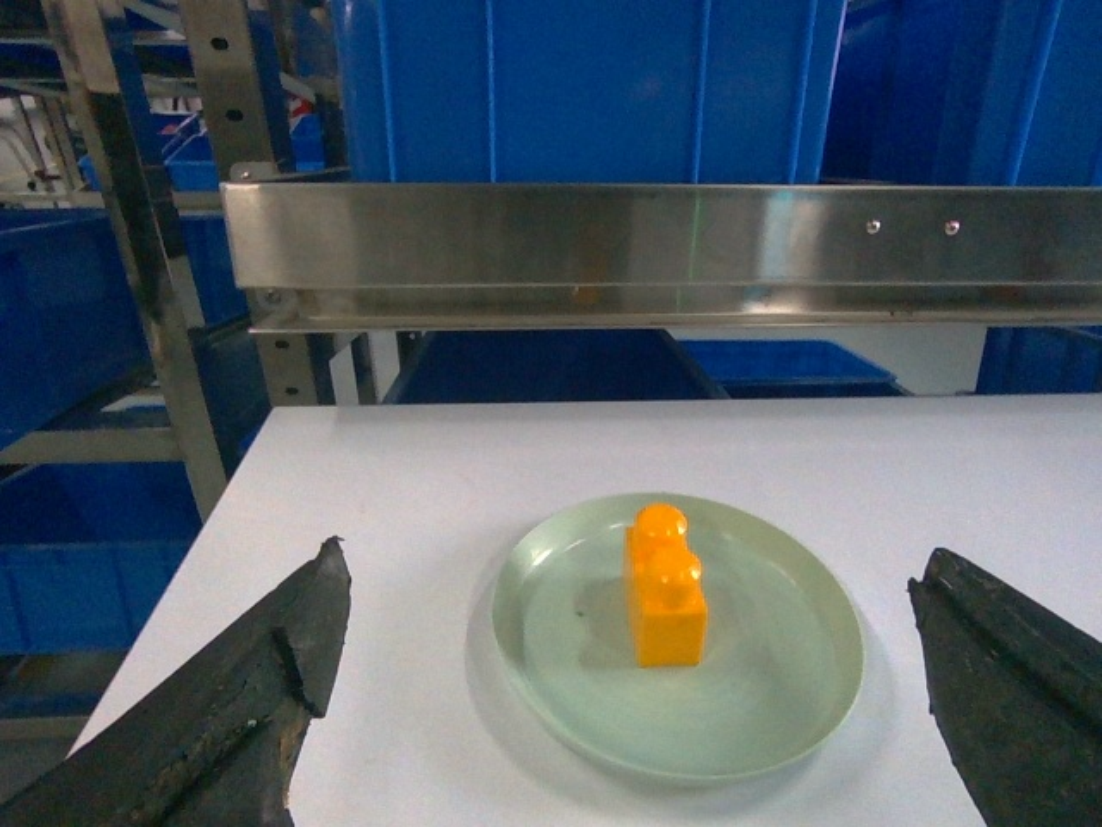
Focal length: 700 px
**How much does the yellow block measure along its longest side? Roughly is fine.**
3 in

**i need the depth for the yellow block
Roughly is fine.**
12 in

